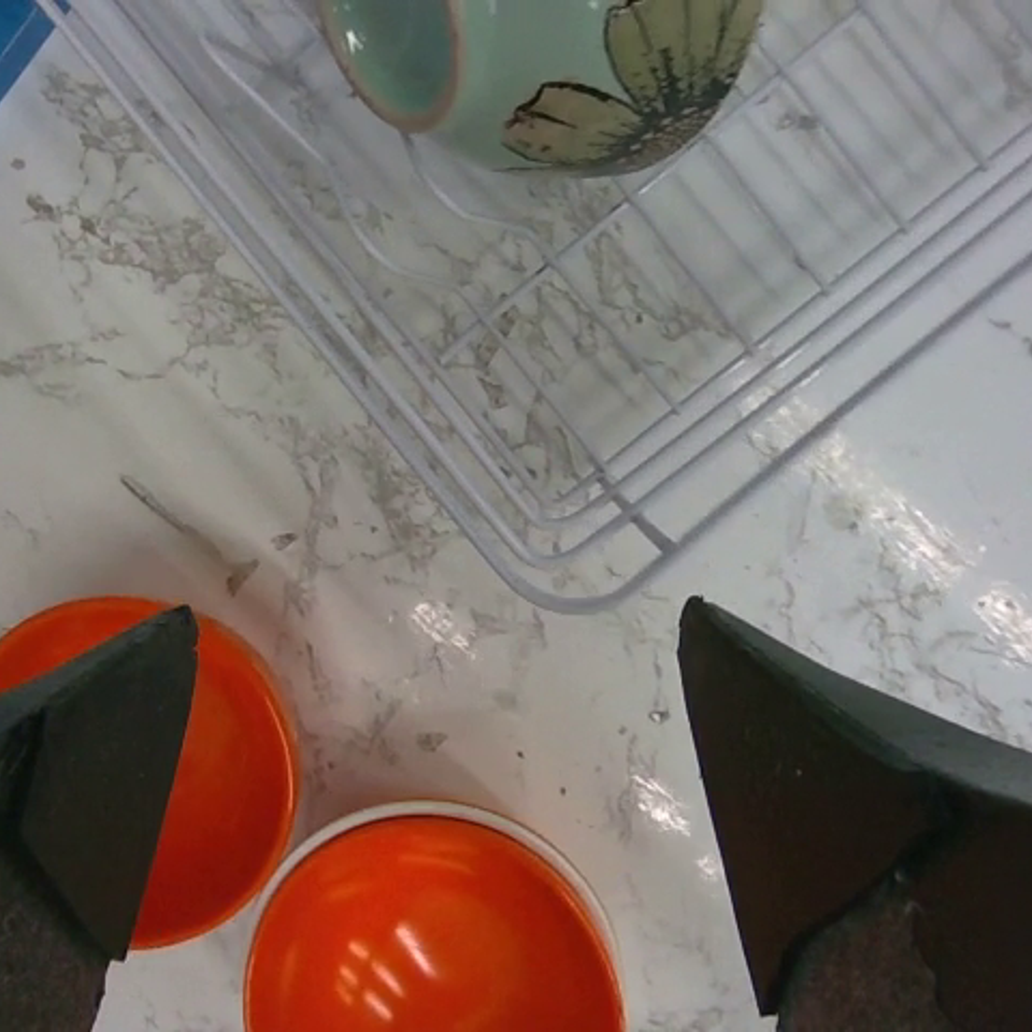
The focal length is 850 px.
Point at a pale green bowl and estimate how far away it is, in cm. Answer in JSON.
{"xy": [583, 87], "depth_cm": 18.9}
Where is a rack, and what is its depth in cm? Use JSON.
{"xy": [583, 353], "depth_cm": 29.3}
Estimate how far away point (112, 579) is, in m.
0.313
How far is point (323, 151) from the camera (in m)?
0.295
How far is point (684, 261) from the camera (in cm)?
28.7
